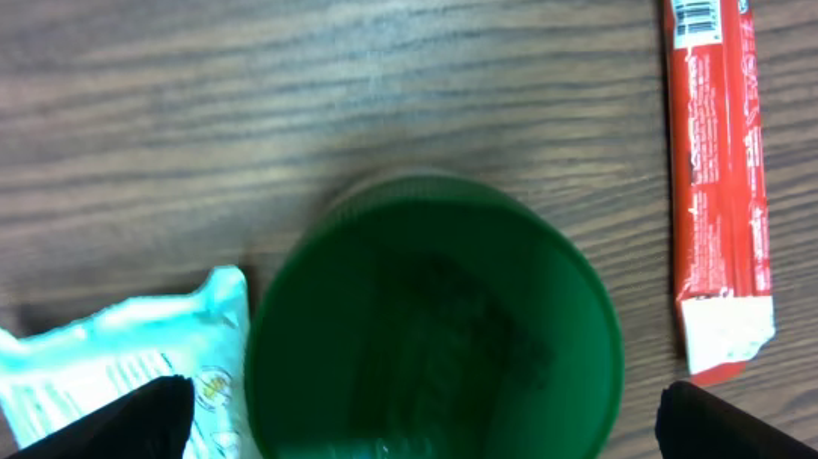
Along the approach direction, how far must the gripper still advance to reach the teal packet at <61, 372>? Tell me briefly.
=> The teal packet at <61, 372> is 35 mm ahead.
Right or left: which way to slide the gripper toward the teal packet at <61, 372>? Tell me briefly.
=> left
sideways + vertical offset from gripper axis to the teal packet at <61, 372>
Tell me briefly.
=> Move 104 mm to the left and 24 mm down.
